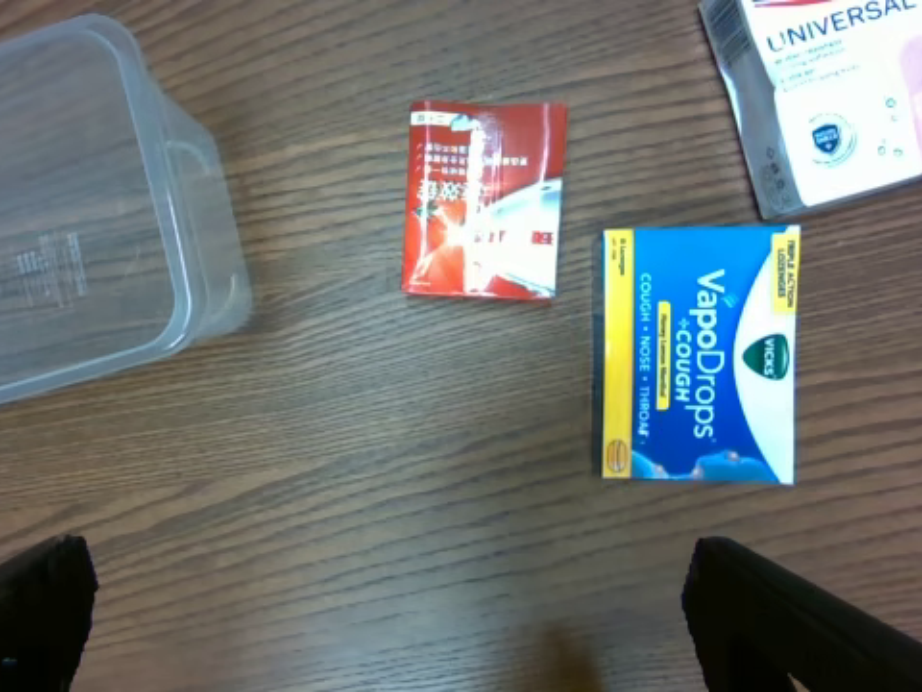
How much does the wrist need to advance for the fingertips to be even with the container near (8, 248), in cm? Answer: 26.9cm.
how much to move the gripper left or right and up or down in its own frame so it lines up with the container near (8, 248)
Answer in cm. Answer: Left by 21.3cm / down by 2.6cm.
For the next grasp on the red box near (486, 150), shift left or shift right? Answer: Right.
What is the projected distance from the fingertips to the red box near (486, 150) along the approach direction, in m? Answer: 0.220m.
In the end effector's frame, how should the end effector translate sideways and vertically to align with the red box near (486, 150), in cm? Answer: Right by 4.6cm / up by 3.4cm.
